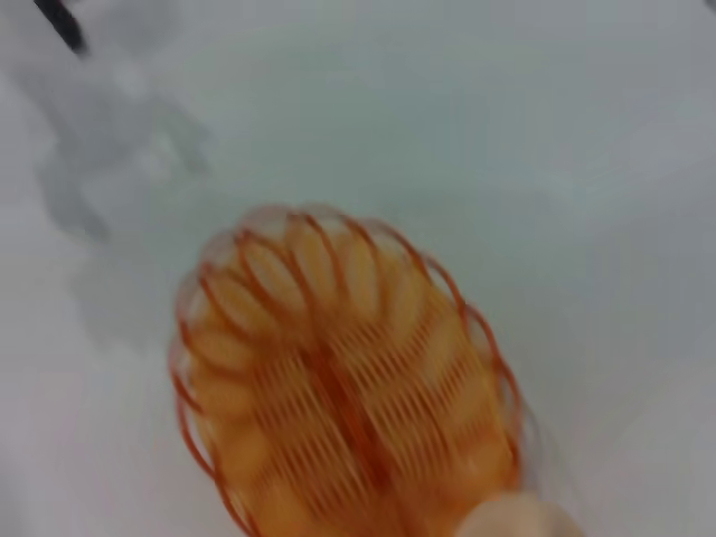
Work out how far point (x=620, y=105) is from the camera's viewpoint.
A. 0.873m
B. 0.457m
B
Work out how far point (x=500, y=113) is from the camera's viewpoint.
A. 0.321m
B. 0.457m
B
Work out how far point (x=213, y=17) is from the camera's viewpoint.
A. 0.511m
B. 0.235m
A
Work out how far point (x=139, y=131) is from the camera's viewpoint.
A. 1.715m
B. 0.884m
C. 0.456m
C
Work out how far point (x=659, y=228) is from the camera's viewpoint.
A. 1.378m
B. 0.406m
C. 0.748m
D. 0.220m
B
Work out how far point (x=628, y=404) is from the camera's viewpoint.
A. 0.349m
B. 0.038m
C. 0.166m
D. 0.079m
A
